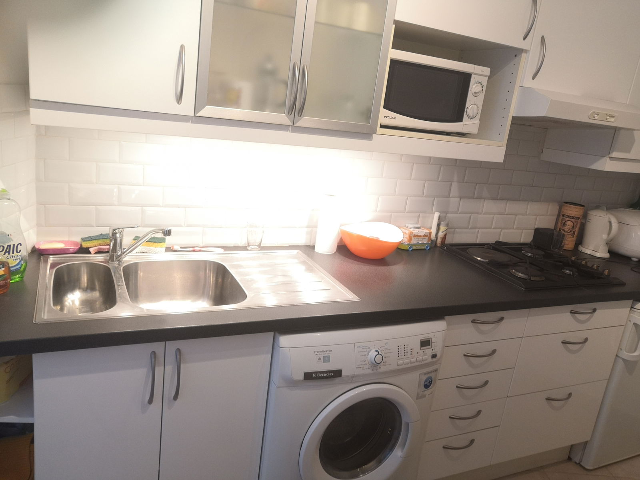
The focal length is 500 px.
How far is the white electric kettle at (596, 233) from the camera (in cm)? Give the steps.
Endpoints: (604, 209), (592, 256)
True span: about 24.7 cm
Span in the image = sqrt((604 - 592)^2 + (256 - 209)^2) = 49 px
Distance from the camera = focal length * true span / span in the image = 500 * 24.7 / 49 = 252.0 cm
